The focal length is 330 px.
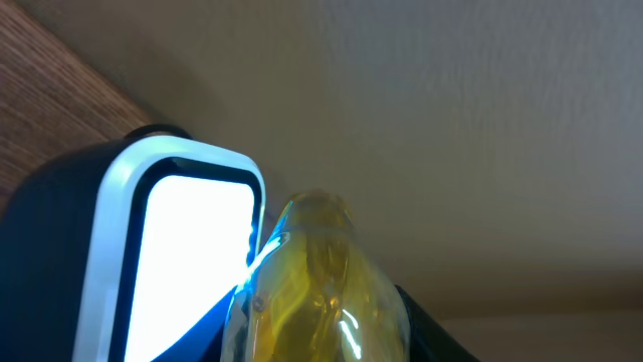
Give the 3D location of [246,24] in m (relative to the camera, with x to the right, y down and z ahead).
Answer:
(-0.038, -0.083, 0.174)

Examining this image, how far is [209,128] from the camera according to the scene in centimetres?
24.2

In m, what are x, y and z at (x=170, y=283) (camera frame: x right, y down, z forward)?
(-0.054, 0.038, 0.119)

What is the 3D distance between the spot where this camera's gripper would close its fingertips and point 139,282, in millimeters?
61

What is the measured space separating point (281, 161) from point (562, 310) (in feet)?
1.99

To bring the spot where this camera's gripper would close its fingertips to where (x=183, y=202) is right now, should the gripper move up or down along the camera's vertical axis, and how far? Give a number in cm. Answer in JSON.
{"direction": "up", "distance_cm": 2.6}

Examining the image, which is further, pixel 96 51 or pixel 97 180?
pixel 96 51

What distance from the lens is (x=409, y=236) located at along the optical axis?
37.4cm

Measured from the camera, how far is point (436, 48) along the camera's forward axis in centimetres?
17.6

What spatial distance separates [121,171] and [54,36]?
0.12 meters

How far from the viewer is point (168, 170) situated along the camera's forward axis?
0.12 metres

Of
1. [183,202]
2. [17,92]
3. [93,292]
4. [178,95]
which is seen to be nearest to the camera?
[93,292]

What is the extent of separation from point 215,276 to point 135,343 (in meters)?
0.04

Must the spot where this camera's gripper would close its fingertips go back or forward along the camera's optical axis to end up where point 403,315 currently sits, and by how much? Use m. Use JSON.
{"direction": "back", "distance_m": 0.022}

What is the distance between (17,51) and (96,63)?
39 mm

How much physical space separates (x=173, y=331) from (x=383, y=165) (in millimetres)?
196

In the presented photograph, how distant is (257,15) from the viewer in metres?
0.17

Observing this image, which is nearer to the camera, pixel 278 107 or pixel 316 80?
pixel 316 80

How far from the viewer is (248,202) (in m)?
0.16

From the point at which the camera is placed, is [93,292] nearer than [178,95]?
Yes

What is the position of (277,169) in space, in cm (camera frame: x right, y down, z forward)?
(-3.5, -0.9, 28.0)

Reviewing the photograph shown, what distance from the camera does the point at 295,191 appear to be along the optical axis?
306mm

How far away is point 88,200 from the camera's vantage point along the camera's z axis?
103 millimetres

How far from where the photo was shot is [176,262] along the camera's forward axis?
0.12m

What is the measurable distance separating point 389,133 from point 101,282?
19.2 centimetres

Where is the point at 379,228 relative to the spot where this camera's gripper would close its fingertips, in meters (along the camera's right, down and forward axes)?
(0.068, 0.019, 0.268)

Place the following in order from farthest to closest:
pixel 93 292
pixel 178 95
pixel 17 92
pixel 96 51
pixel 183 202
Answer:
pixel 178 95 → pixel 96 51 → pixel 17 92 → pixel 183 202 → pixel 93 292
